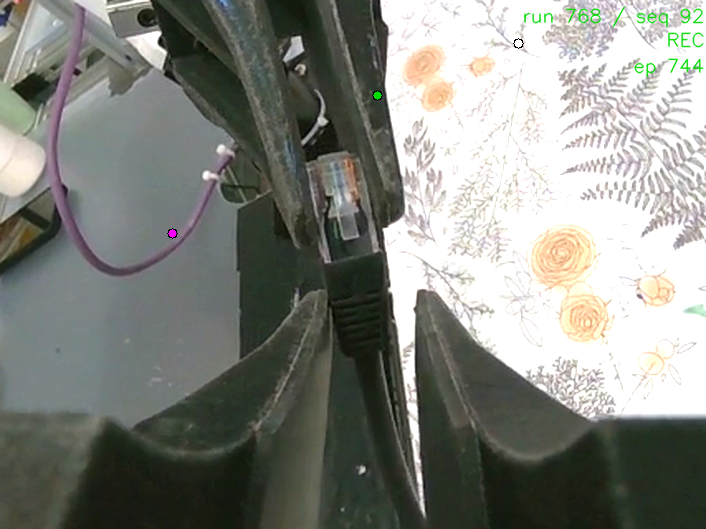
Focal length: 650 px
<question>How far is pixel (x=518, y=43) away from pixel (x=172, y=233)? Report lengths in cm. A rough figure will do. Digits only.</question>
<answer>35</answer>
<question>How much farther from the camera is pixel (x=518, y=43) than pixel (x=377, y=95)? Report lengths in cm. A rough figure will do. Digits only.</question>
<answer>33</answer>
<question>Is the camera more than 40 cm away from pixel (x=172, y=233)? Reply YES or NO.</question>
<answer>YES</answer>
